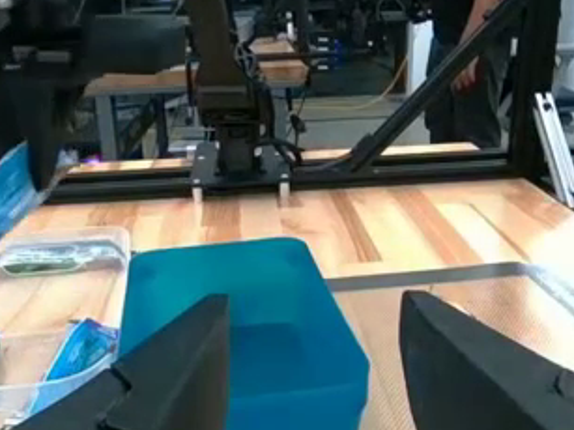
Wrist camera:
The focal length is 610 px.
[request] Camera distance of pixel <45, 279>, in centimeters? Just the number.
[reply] 55.0
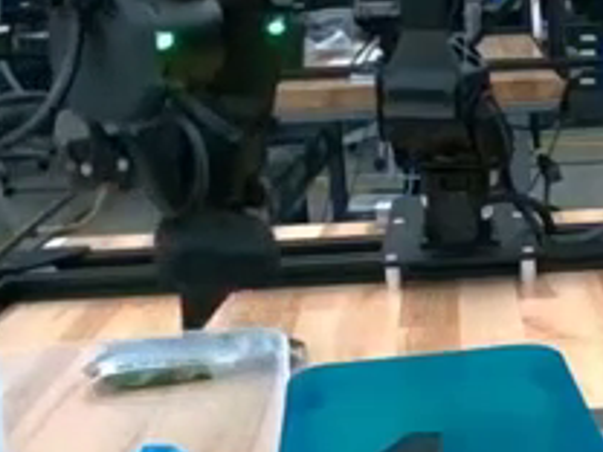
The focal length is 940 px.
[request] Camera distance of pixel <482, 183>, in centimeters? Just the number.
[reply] 73.2
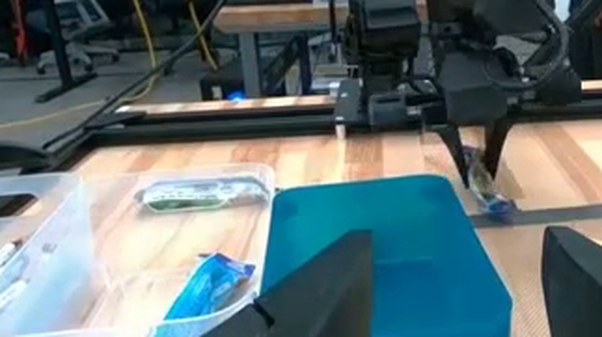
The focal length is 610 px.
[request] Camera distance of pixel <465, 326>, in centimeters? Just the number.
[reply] 28.1
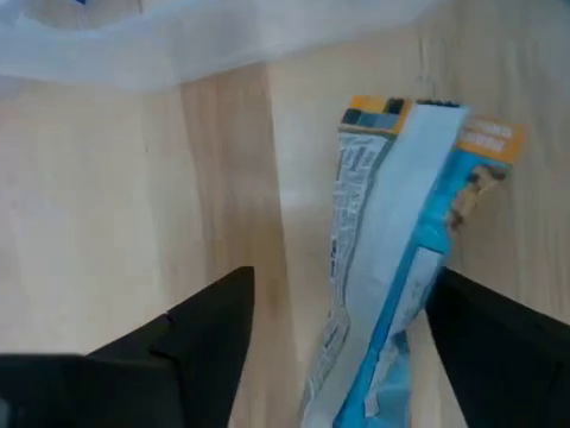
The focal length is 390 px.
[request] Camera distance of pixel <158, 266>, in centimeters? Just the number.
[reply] 14.0
